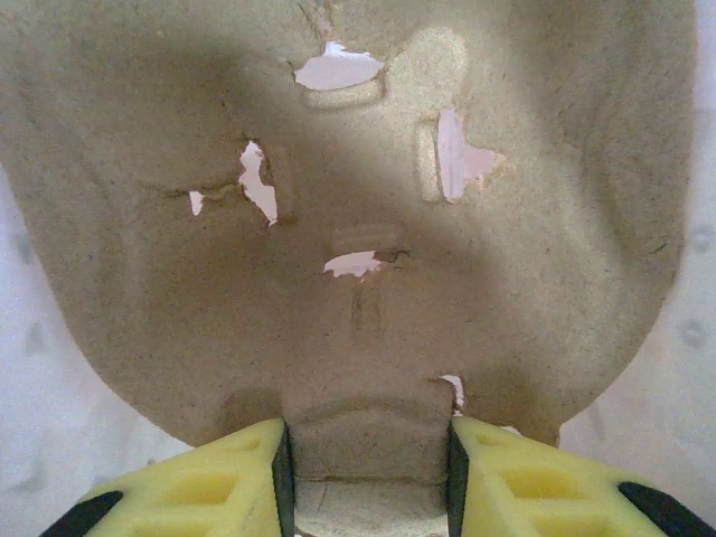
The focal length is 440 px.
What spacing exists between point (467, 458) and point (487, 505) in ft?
0.04

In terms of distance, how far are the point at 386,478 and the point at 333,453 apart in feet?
0.04

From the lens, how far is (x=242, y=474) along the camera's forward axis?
0.07m

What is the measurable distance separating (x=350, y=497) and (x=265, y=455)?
1.8cm

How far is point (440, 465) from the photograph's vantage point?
80mm

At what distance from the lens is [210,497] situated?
72mm

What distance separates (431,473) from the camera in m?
0.08

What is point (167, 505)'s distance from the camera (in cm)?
6.2

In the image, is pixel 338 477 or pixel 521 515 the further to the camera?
pixel 338 477

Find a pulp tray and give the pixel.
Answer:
(358, 224)

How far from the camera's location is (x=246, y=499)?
0.201 feet

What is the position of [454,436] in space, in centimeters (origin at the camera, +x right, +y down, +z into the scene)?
(1.7, 3.1, 8.1)

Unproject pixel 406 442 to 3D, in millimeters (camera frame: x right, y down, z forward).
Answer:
(8, 30, 76)

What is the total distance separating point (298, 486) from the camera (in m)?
0.08

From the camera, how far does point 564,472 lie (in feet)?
0.22
